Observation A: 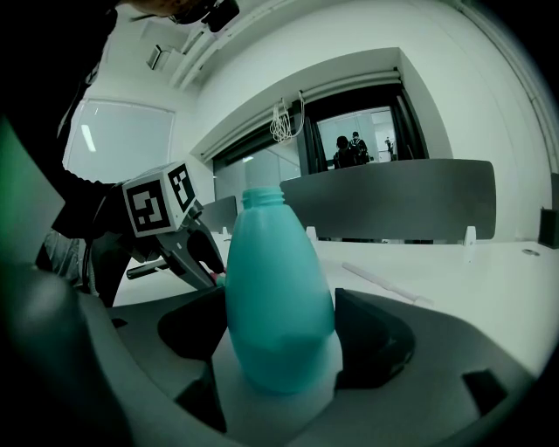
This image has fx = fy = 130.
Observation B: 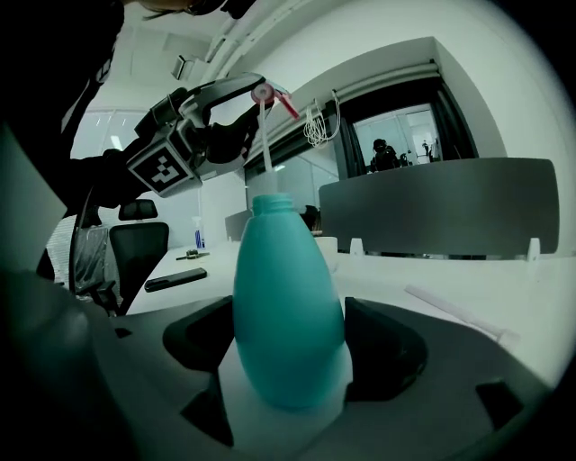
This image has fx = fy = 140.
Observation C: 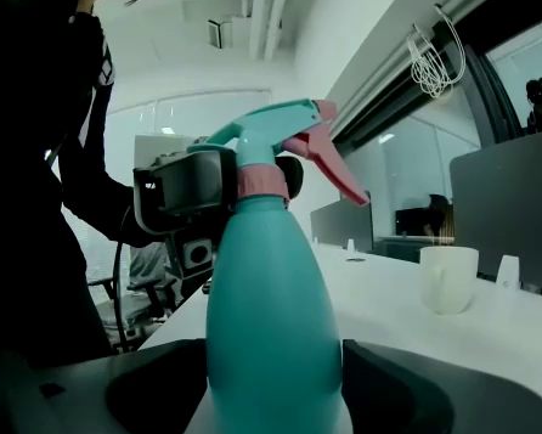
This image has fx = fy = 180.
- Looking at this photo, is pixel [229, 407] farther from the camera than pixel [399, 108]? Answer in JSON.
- {"result": false}
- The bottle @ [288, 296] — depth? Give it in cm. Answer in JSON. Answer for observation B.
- {"result_cm": 6.1}
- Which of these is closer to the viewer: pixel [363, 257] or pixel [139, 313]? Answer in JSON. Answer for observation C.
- {"result": "pixel [363, 257]"}
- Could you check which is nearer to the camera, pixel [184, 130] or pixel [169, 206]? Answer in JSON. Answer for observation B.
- {"result": "pixel [184, 130]"}
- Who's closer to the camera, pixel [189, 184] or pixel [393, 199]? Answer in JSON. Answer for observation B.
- {"result": "pixel [189, 184]"}
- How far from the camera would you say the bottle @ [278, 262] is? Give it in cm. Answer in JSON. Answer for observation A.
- {"result_cm": 6.3}
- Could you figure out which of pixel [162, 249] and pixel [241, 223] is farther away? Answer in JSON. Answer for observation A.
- {"result": "pixel [162, 249]"}
